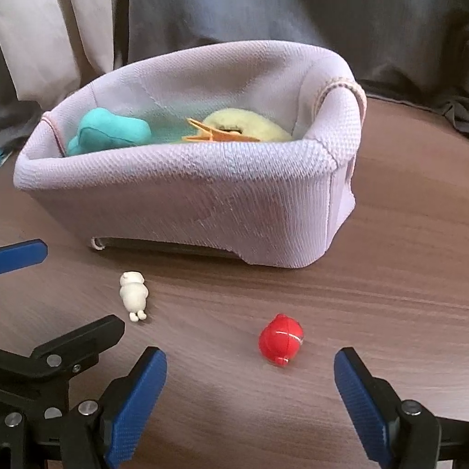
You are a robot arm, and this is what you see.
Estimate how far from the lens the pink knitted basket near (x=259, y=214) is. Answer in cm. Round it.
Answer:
13 cm
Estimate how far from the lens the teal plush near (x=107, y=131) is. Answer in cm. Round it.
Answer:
16 cm
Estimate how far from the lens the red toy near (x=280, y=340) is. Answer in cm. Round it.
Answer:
14 cm
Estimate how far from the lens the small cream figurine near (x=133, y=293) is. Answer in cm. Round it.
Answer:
18 cm
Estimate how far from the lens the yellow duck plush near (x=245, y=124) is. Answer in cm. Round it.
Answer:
14 cm
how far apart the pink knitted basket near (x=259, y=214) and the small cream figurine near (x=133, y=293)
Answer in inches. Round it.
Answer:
4 in
